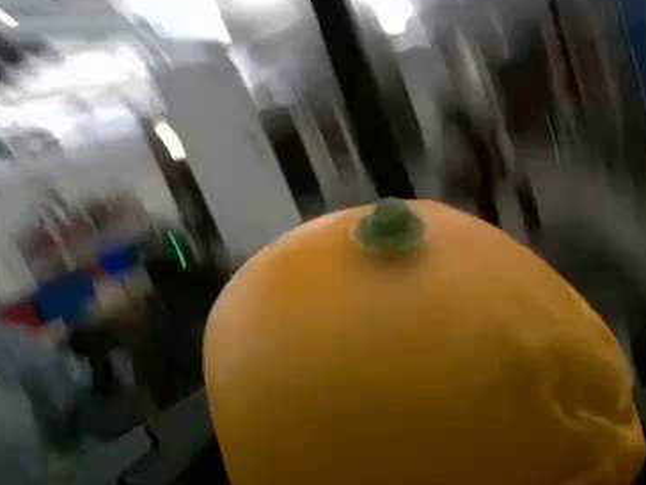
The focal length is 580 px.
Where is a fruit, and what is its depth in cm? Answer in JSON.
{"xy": [421, 379], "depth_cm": 6.5}
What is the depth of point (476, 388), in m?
0.065
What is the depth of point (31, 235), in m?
3.749
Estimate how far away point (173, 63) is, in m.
4.075
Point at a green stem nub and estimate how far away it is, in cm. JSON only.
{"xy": [389, 231], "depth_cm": 7.2}
